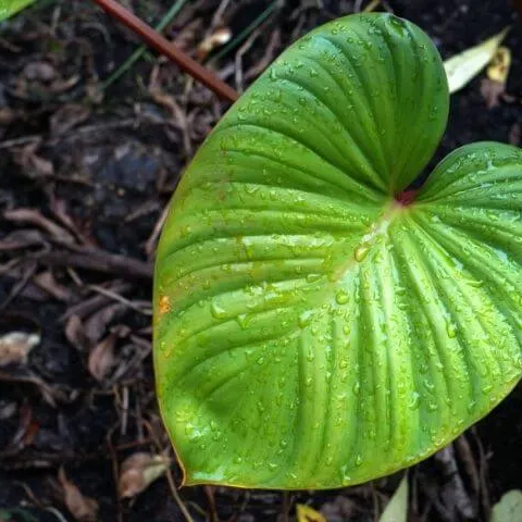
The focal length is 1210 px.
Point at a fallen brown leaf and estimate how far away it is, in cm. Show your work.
Pixel: (38, 222)
Edge pixels: (8, 210), (74, 239)
Apparent size = √((74 - 8)² + (239 - 210)²) = 72 px
Real size ≈ 5.7 cm
Depth = focal length · real size / apparent size = 1210 · 5.7 / 72 = 95.8 cm
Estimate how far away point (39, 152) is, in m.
0.991
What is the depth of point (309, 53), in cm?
54.2
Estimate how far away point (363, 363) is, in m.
0.515
